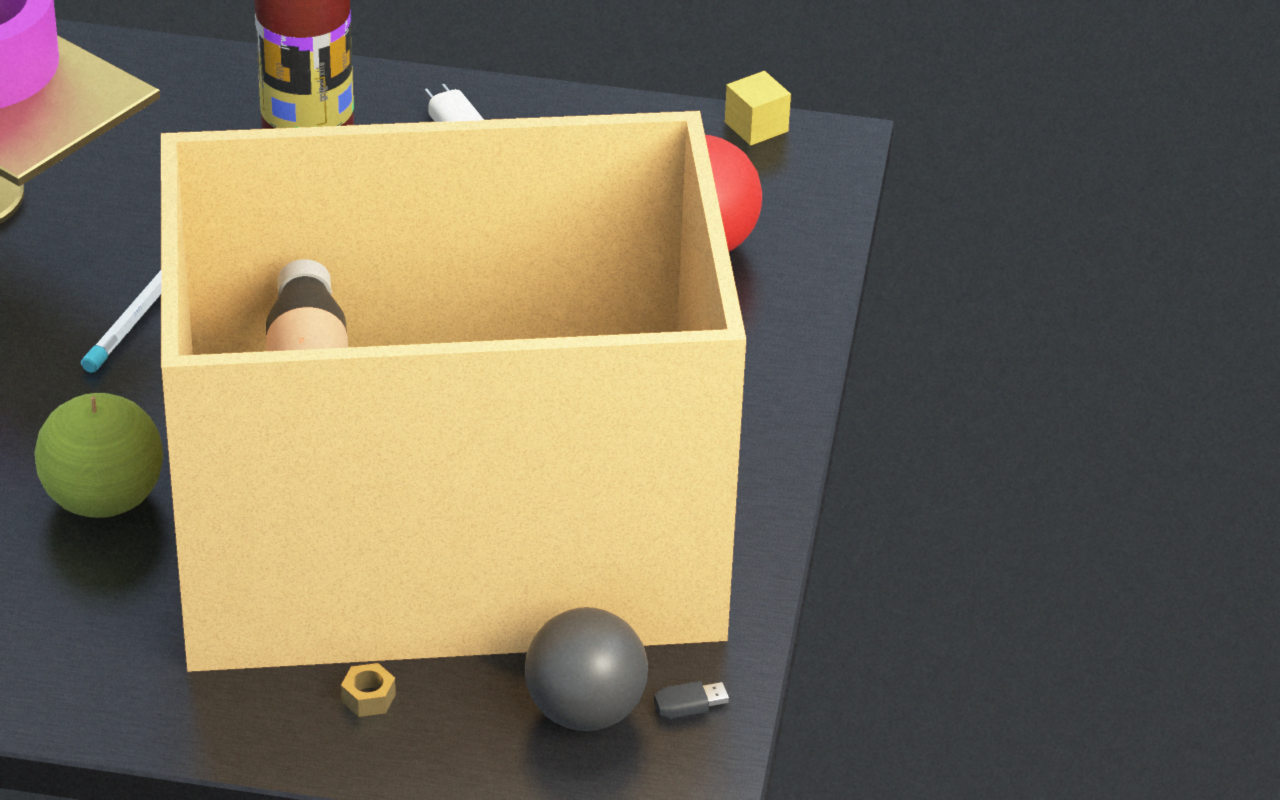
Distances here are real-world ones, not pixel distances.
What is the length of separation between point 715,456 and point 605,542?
3.24 inches

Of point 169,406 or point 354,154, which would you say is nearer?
point 169,406

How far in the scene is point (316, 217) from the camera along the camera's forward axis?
1.922 meters

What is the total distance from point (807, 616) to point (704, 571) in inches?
48.24

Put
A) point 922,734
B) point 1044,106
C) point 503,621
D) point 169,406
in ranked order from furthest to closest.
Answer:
1. point 1044,106
2. point 922,734
3. point 503,621
4. point 169,406

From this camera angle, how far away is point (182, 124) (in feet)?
7.409

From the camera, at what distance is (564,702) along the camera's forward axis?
71.39 inches

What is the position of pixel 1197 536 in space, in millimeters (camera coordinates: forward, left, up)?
(3180, -520, -127)

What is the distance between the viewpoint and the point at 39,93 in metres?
2.084

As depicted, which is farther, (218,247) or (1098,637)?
(1098,637)

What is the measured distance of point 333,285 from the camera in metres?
1.956

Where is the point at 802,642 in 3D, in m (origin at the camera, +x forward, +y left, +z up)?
(3.060, -0.146, -0.218)

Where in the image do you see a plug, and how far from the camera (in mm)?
[689,699], 1857 mm

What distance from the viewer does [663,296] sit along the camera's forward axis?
1.987 metres

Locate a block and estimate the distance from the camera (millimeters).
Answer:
(757,108), 2241 millimeters

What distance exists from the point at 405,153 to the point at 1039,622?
1.330 m

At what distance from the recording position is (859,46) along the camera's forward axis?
3.766 m

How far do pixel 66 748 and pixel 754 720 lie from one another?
1.221 ft

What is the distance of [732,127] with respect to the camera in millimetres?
2270
